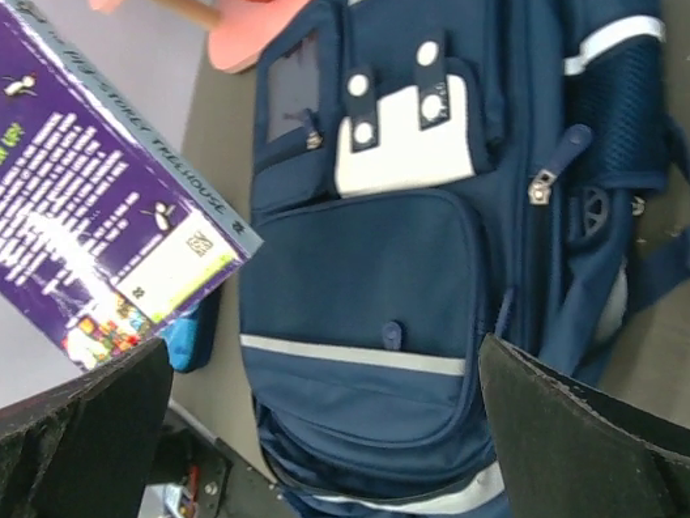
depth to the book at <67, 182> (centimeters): 24.4
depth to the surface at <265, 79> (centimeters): 48.8
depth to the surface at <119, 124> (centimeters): 23.0
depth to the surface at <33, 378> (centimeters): 79.1
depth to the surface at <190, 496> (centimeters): 61.3
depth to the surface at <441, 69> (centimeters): 31.2
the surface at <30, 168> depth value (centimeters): 24.3
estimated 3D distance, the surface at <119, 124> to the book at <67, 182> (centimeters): 4.2
